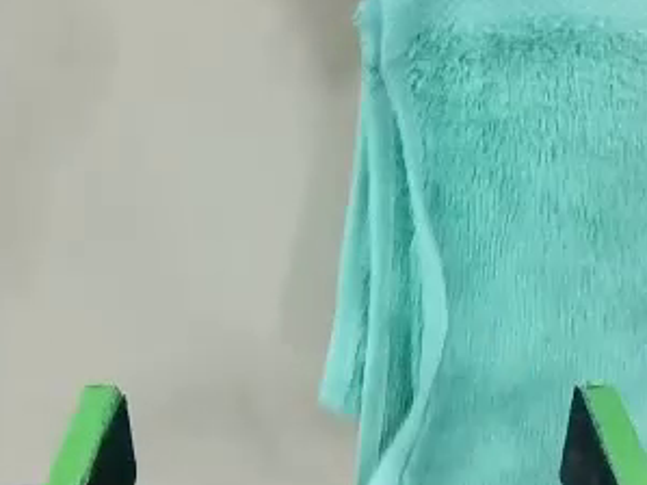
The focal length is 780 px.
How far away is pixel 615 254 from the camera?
212 millimetres

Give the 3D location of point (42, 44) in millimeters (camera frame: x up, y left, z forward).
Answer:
(62, 89, 232)

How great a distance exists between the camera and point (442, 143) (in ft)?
0.672

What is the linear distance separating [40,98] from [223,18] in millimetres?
70

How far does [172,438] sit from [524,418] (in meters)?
0.140

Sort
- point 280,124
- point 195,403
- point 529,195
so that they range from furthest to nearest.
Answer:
1. point 195,403
2. point 280,124
3. point 529,195

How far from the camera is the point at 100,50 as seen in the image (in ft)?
0.756

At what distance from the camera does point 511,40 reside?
0.615ft

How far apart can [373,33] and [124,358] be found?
0.158m

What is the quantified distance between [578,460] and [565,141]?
93 millimetres

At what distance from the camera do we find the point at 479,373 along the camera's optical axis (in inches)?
9.06

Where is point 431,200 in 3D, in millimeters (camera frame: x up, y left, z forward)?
(11, -29, 211)

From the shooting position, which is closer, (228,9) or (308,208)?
(228,9)

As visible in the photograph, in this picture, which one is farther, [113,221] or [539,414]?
[113,221]

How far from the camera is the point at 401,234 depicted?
0.719ft

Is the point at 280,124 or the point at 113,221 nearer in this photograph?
the point at 280,124

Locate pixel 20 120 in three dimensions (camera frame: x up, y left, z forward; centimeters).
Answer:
(4.0, 10.1, 24.6)

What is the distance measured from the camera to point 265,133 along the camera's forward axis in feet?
0.768

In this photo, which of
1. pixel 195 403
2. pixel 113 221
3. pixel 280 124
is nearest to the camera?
pixel 280 124

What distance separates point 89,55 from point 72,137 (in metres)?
0.030

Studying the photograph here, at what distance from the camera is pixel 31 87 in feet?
0.788

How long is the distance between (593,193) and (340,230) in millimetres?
80

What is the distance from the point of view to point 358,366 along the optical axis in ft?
0.821
